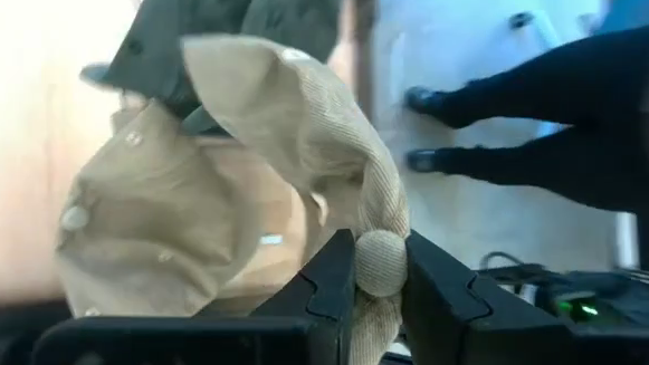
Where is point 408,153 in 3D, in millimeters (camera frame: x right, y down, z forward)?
(331, -115, 1420)

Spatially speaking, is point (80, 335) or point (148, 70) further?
point (148, 70)

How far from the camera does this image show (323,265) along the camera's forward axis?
0.256 ft

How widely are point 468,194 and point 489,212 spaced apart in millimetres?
139

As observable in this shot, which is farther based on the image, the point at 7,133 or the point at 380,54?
the point at 380,54

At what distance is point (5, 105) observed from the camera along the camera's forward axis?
355 millimetres

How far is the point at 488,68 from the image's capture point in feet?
5.042

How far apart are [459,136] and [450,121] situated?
144 mm

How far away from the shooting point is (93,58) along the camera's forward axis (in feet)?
1.237

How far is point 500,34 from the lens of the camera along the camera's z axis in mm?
1555

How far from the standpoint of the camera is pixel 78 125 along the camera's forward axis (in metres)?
0.374

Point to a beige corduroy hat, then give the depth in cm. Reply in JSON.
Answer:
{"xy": [194, 222], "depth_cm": 29.3}

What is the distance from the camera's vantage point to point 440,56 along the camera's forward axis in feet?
4.799

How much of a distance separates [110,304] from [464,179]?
146.2cm

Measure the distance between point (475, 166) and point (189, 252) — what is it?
1.152m

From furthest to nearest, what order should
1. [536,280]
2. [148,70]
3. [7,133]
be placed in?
[536,280]
[7,133]
[148,70]

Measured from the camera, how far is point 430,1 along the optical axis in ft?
4.741

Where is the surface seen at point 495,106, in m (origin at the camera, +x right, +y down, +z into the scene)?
(0.549, -0.244, 1.144)
